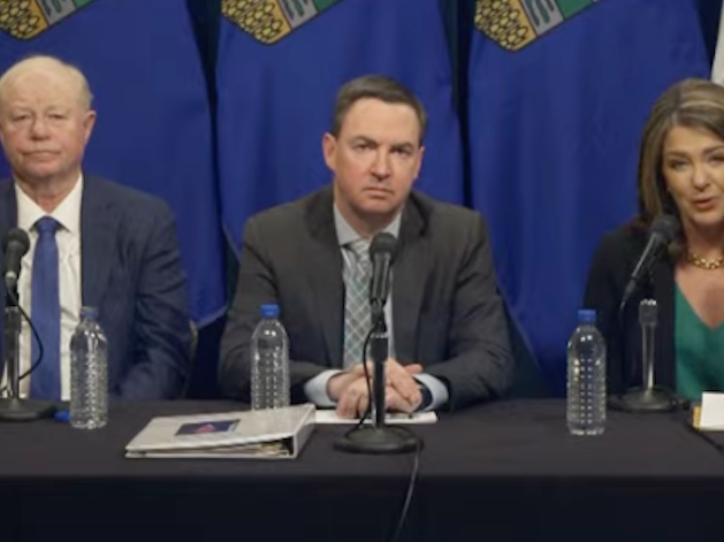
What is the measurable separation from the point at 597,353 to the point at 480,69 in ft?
8.31

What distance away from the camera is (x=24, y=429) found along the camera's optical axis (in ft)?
17.4

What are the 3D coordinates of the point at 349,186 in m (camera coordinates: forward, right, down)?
(6.46, -0.03, -0.19)

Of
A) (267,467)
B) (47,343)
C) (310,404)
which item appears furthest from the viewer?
(47,343)

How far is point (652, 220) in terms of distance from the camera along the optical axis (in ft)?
22.0

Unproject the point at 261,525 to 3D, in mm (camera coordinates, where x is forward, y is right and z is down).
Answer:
(4612, -163, 413)

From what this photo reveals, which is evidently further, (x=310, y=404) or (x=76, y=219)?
(x=76, y=219)

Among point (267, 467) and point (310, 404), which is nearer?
point (267, 467)

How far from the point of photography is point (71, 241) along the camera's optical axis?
7055mm

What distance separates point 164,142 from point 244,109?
246 millimetres

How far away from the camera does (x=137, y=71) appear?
7912 mm

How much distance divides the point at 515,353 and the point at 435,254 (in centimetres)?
193

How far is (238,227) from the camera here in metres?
8.10

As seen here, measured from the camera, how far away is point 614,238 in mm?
6810

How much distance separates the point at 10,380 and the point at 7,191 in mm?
1556

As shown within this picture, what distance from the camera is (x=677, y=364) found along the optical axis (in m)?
6.51

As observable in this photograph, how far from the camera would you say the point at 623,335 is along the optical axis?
256 inches

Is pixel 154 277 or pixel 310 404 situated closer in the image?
pixel 310 404

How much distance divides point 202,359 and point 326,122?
0.93 metres

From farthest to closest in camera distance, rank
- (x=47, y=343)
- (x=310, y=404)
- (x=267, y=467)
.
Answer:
(x=47, y=343), (x=310, y=404), (x=267, y=467)

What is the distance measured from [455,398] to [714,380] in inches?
35.1

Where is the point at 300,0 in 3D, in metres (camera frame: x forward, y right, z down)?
(7.98, -0.17, -0.76)

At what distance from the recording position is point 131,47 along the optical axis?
7956 mm
